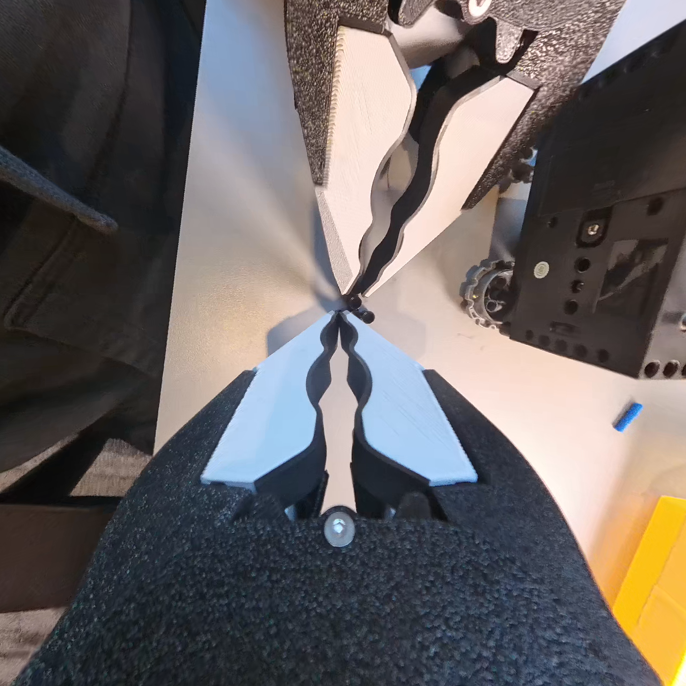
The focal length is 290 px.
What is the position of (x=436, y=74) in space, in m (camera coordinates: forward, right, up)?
(0.111, 0.036, 0.103)

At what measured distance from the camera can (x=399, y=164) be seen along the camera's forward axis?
0.526 ft

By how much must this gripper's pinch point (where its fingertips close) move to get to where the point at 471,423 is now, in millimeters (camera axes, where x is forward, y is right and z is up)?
(-76, 34, -36)

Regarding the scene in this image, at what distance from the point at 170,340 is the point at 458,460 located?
0.155 m

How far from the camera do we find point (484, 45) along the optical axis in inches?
3.44

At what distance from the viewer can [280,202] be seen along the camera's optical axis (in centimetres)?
15.5

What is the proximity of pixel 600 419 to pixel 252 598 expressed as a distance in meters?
0.260

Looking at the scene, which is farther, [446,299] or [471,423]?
[446,299]

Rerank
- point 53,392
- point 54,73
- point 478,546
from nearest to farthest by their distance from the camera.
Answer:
point 478,546, point 54,73, point 53,392

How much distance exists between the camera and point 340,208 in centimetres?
11.4

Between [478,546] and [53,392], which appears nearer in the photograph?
[478,546]

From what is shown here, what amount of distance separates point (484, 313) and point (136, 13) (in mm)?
214

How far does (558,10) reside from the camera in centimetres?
7.5

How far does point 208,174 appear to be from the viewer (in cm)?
14.8

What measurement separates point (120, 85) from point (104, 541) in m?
0.165

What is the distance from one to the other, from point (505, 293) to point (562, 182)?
2.32 inches

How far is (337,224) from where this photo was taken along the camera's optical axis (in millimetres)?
119

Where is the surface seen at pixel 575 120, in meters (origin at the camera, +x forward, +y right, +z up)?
(0.114, 0.092, 0.088)

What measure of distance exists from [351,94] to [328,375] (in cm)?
9.5

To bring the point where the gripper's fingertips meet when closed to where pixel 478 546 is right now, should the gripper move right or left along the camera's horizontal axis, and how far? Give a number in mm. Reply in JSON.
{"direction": "right", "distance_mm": 23}

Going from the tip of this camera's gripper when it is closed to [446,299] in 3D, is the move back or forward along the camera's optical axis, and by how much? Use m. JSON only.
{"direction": "forward", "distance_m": 0.025}

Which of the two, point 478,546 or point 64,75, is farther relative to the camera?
point 64,75

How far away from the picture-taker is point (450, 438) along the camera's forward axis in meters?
0.073

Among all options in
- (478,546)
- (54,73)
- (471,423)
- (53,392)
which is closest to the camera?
(478,546)

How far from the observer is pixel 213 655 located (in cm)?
3.8

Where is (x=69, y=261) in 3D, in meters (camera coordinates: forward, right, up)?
(0.123, -0.117, 0.035)

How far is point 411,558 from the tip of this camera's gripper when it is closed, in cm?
11.7
